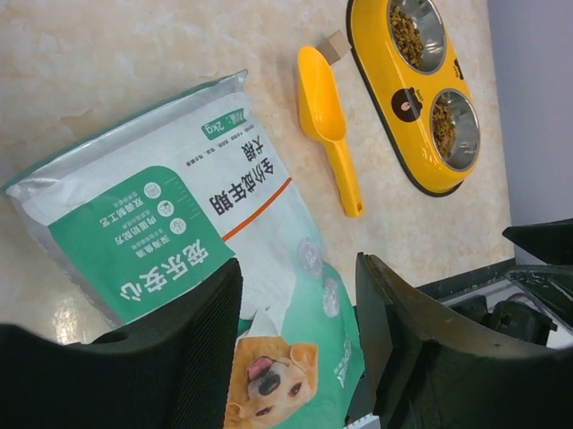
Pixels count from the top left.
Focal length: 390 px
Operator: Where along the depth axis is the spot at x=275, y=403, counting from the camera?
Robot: 367 millimeters
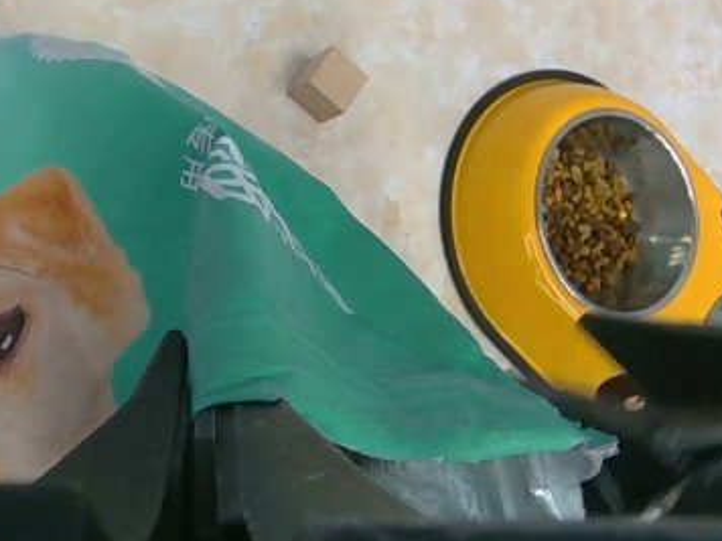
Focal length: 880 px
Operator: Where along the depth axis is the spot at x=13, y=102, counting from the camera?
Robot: 189 millimeters
